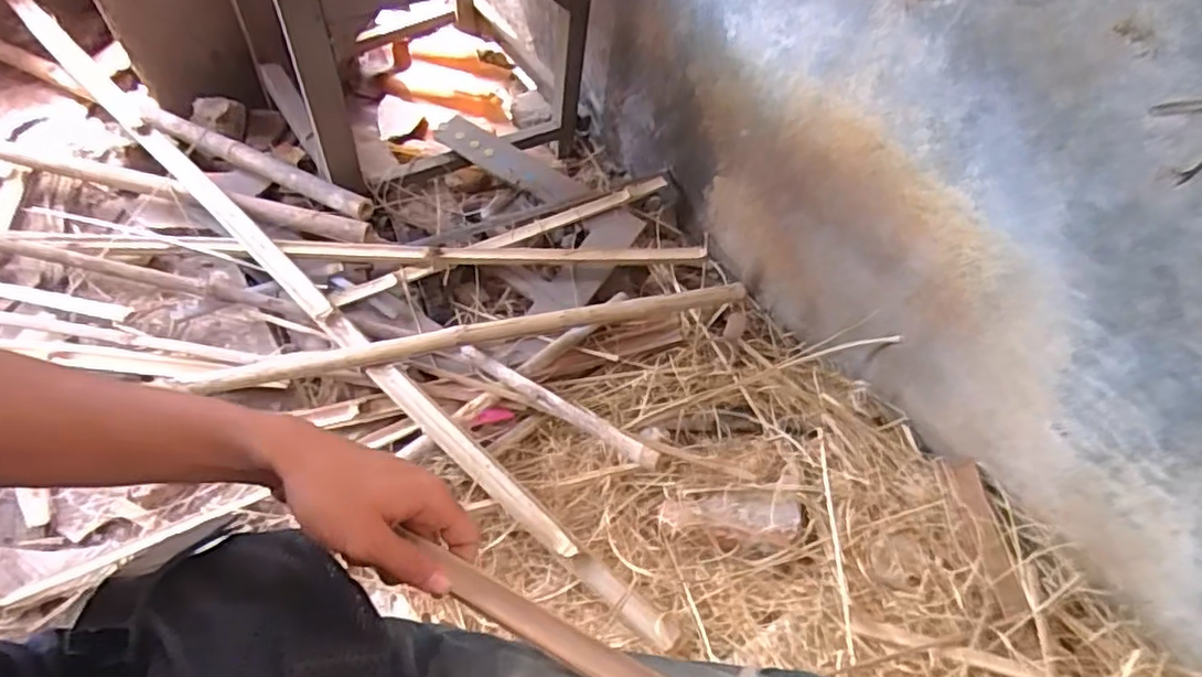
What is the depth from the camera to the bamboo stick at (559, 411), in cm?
87.2
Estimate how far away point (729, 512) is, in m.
0.833
